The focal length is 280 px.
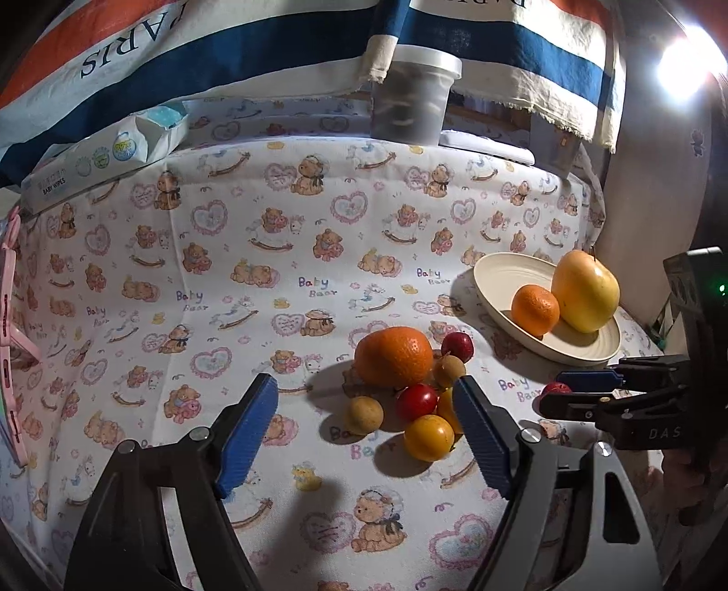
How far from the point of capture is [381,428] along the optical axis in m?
0.17

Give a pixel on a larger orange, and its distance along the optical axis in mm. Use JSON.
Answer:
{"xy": [393, 357], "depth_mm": 161}

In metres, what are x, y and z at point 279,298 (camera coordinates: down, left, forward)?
(-0.006, 0.082, 0.269)

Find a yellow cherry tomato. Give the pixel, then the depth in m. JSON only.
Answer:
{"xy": [429, 437], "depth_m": 0.137}

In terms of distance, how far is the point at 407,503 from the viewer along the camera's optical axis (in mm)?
124

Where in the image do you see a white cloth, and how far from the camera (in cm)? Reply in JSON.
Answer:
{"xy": [318, 218], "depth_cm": 25.3}

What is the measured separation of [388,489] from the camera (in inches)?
5.18

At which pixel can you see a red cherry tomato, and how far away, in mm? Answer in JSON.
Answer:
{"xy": [417, 402], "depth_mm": 161}

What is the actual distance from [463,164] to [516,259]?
6.02 inches

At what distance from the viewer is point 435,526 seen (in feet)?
0.37

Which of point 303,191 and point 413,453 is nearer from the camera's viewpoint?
point 413,453

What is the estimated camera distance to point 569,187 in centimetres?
31.9

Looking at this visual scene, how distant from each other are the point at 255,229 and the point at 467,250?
248 mm

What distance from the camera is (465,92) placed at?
0.26 m

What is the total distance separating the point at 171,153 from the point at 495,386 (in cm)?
37.8

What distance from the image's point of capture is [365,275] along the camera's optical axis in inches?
11.80

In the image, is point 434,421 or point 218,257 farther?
point 218,257

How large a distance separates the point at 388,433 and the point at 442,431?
0.04 meters

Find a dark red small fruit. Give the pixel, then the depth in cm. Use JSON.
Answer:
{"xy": [457, 346], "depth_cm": 20.1}

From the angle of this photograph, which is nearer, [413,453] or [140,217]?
[413,453]

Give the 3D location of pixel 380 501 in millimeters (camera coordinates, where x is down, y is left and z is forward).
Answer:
(109, -10, 125)

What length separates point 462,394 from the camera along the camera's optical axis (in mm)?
99

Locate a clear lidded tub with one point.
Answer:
(412,97)
